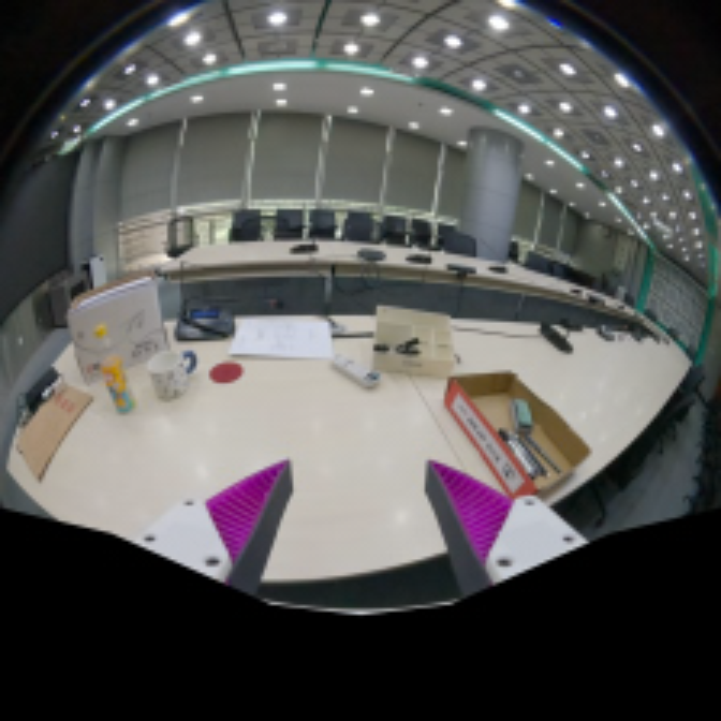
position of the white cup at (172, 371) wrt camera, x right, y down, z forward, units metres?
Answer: (-0.415, 0.027, 0.517)
